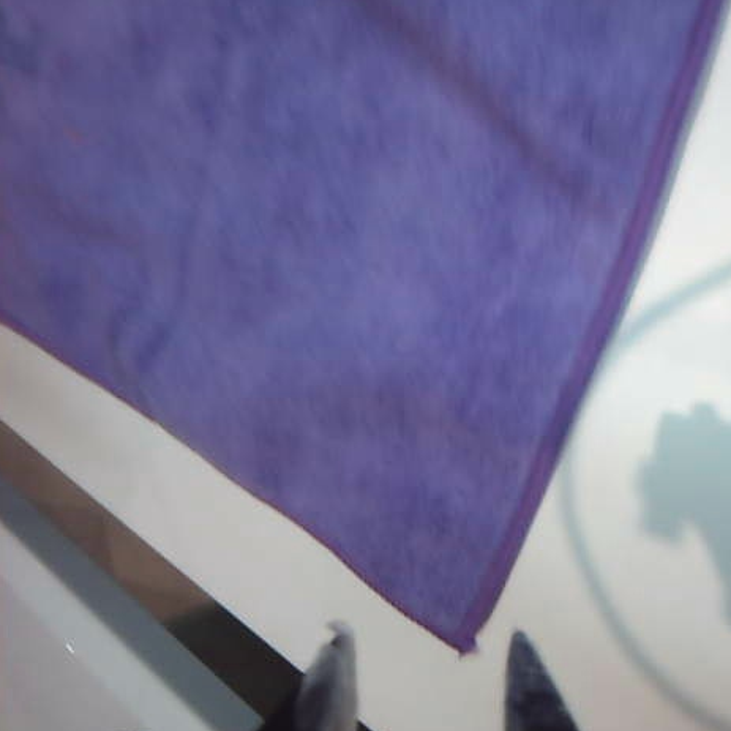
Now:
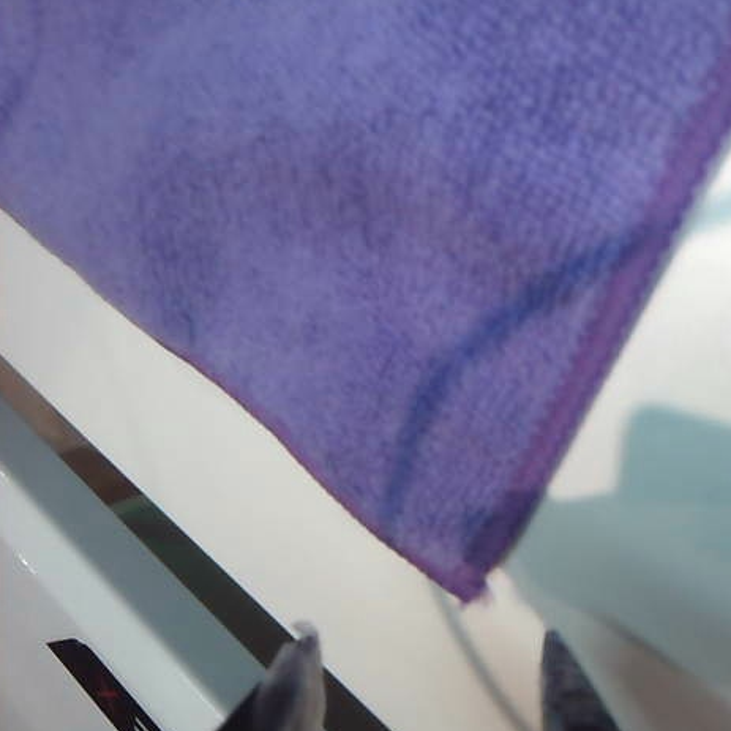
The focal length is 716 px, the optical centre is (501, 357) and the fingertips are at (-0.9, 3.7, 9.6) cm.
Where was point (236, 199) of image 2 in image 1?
[320, 408]
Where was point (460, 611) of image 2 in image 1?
[458, 661]
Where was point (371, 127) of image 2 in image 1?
[408, 377]
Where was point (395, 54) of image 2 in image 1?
[423, 345]
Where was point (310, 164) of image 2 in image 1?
[372, 390]
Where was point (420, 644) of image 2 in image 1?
[430, 688]
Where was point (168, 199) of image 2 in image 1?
[275, 407]
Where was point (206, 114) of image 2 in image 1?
[307, 359]
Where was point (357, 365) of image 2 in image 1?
[393, 503]
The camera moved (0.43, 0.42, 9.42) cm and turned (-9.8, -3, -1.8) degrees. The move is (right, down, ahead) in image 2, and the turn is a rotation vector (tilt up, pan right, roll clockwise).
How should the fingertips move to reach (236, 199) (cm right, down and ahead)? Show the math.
Match in image 1: (320, 408)
Lens distortion: small
With the camera's turn undone = (320, 408) rotated by (9.8, 3, 1.8) degrees = (359, 280)
Parallax in x = 359 - 236 = 123 px
Pixels from centre = 359 - 501 = -142 px
Depth = (focal length * move right - pixels from centre * move ahead) / parallax = (716 * 0.43 - (-142) * 9.42) / 123 = (307.88 - (-1337.64)) / 123 = 1645.52 / 123 = 13.4 cm
Right of the camera = (x - centre x) * depth / focal length = (236 - 501) * 13.4 / 716 = -5.0 cm
Down from the camera = (y - centre y) * depth / focal length = (199 - 357) * 13.4 / 716 = -3.0 cm
From the fingertips = (right, down, depth) - fingertips = (-5.0, -3.0, 13.4) - (-0.9, 3.7, 9.6) = (-4.1, -6.7, 3.8) cm
Would closing now pinch that exact spot? no
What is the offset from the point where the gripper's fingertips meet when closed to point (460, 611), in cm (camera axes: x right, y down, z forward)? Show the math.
Match in image 1: (458, 661)
Lens distortion: small
With the camera's turn undone = (458, 661) rotated by (9.8, 3, 1.8) degrees = (490, 524)
Parallax in y = 524 - 611 = -87 px
Pixels from centre = 524 - 357 = 167 px
Depth = (focal length * move down - pixels from centre * move ahead) / parallax = (716 * 0.42 - 167 * 9.42) / (-87) = (300.72 - 1573.14) / (-87) = -1272.42 / (-87) = 14.6 cm
Right of the camera = (x - centre x) * depth / focal length = (460 - 501) * 14.6 / 716 = -0.8 cm
Down from the camera = (y - centre y) * depth / focal length = (611 - 357) * 14.6 / 716 = 5.2 cm
From the fingertips = (right, down, depth) - fingertips = (-0.8, 5.2, 14.6) - (-0.9, 3.7, 9.6) = (0.1, 1.5, 5.0) cm
Would closing now pinch that exact spot? no
